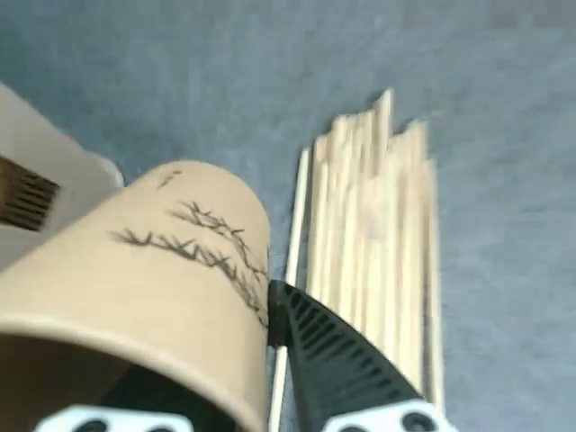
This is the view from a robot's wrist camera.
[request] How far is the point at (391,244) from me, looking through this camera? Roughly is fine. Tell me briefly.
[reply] The estimated depth of the point at (391,244) from the camera is 24 cm.
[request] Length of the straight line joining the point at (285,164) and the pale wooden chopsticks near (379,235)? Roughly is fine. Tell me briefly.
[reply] The distance from the point at (285,164) to the pale wooden chopsticks near (379,235) is 7 cm.
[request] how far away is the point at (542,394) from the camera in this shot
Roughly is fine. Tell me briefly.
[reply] Looking through the camera, the point at (542,394) is about 23 cm away.
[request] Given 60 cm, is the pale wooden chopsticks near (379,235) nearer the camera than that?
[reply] yes
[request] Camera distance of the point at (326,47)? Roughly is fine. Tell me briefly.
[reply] The estimated depth of the point at (326,47) from the camera is 27 cm.
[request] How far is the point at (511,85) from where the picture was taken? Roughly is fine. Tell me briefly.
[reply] In camera coordinates, the point at (511,85) has a depth of 27 cm.
